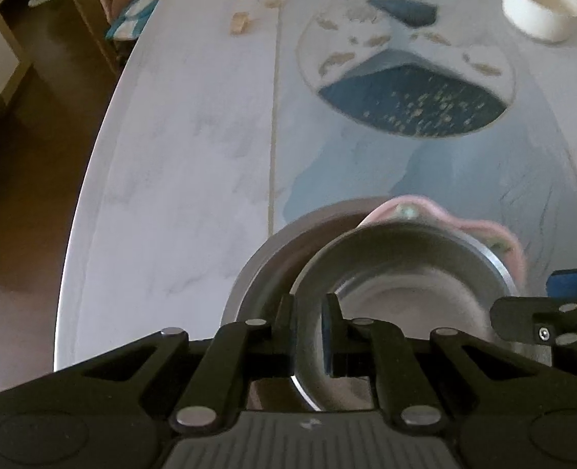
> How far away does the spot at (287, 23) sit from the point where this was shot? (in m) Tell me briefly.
Along the camera's viewing axis, the spot at (287, 23) is 0.423 m out.
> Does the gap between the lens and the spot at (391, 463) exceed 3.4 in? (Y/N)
N
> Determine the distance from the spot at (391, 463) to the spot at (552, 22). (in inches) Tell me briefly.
As the crow flies, the spot at (391, 463) to the spot at (552, 22) is 20.6 in.
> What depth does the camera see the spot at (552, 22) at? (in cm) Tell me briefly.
From the viewpoint of this photo, the spot at (552, 22) is 34.1 cm away.
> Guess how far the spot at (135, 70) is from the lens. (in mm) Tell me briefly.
The distance from the camera to the spot at (135, 70) is 418 mm.
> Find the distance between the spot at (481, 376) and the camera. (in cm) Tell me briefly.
The camera sees the spot at (481, 376) at a depth of 6.8 cm.
